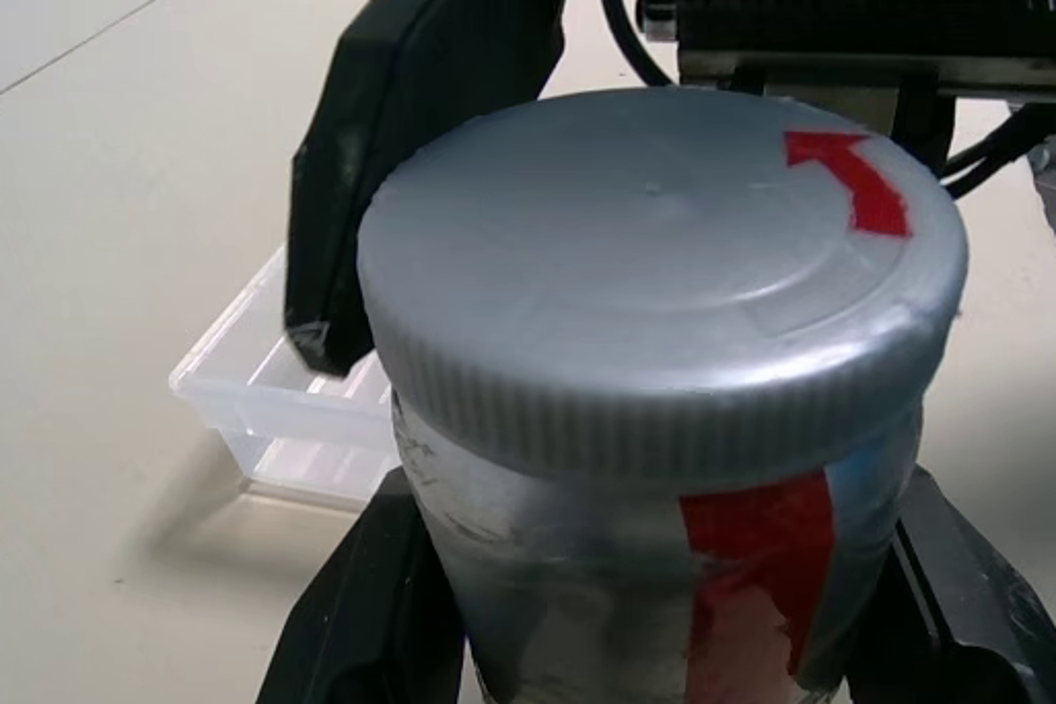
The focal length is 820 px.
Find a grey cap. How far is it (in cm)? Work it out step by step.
Pixel: (688, 289)
Endpoints: (359, 252), (953, 319)
Size in pixels = sqrt((953 - 359)^2 + (319 - 252)^2) = 598 px
Real size ≈ 4.9 cm
Distance from the camera = focal length * real size / size in pixels = 820 * 4.9 / 598 = 6.7 cm
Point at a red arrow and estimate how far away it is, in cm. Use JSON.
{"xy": [880, 206], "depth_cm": 7.1}
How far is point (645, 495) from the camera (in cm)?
6.1
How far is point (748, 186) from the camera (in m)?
0.073
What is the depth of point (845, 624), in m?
0.083
